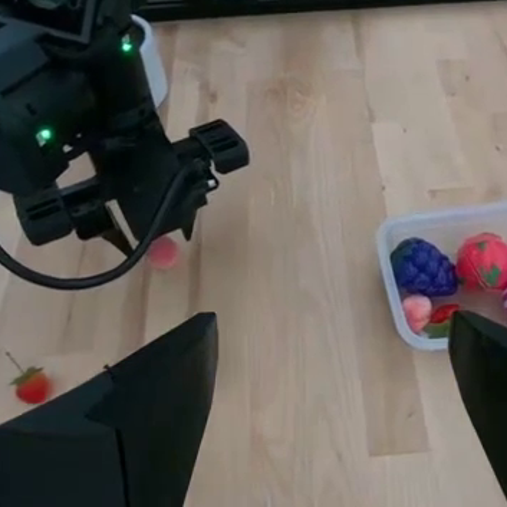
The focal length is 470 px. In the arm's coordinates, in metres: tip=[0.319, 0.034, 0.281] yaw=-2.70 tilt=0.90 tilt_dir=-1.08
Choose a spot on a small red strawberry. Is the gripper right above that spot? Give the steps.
Small red strawberry: pixel (32, 384)
Where the gripper would land: (325, 466)
Gap right in the image ≈ -0.241 m
Gap up in the image ≈ 0.061 m
Image right, in the arm's axes = (cos(yaw), sin(yaw)) = (cos(-2.70), sin(-2.70)) = (-0.904, -0.427)
Image up, in the arm's axes = (-sin(yaw), cos(yaw)) = (0.427, -0.904)
Move = gap right × image right + gap up × image up = -0.241 × (-0.904, -0.427) + 0.061 × (0.427, -0.904) = (0.244, 0.048) m
Goal = tip + move = (0.319, 0.034) + (0.244, 0.048) = (0.563, 0.082) m
Length of the move = √(0.244² + 0.048²) = 0.249 m
Lined up (within 0.02 m)? 0.249 ≥ 0.02, so no
